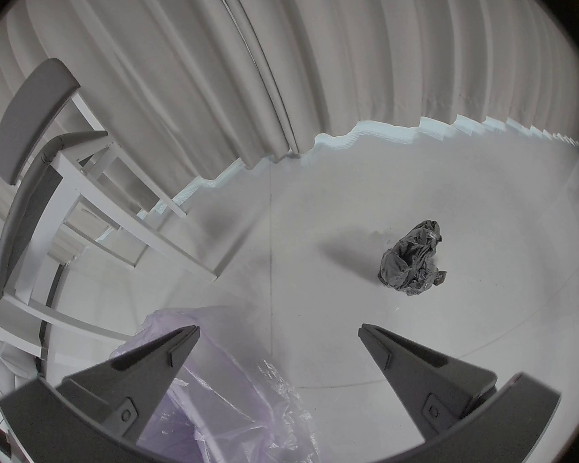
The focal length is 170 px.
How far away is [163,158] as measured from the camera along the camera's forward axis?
62.4 cm

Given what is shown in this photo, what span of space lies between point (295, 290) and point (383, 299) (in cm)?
17.5

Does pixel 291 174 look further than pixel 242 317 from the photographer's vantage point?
Yes

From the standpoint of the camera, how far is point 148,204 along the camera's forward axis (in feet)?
2.416

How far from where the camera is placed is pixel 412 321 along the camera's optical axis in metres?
0.252

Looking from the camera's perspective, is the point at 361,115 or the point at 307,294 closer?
the point at 307,294

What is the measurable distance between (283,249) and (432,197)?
15.84 inches

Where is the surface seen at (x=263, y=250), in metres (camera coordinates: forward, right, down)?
(0.435, -0.065, 0.048)

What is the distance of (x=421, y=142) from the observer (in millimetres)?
495

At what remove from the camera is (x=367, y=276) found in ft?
1.066

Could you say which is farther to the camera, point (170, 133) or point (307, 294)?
point (170, 133)

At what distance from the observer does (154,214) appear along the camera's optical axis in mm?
769

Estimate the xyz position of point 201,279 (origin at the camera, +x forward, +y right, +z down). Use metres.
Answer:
(0.440, -0.244, 0.131)

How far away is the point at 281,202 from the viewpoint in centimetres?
51.4

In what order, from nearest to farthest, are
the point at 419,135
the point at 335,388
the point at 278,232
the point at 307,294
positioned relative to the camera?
the point at 335,388 < the point at 307,294 < the point at 278,232 < the point at 419,135

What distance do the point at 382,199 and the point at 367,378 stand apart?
391 mm

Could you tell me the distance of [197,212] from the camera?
63.0cm

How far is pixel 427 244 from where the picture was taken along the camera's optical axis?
182 millimetres

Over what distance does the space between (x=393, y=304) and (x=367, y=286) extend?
0.197 feet

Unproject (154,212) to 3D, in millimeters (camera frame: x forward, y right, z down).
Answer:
(774, -710, -108)

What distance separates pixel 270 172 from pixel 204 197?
0.294m

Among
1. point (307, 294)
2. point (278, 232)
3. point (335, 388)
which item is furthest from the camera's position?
point (278, 232)

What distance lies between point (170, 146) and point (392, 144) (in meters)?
0.866
